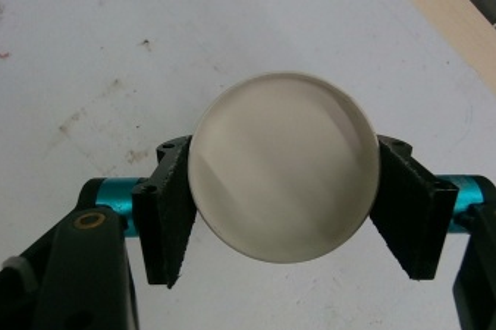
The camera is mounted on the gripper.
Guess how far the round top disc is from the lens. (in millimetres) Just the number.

99

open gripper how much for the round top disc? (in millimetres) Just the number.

58

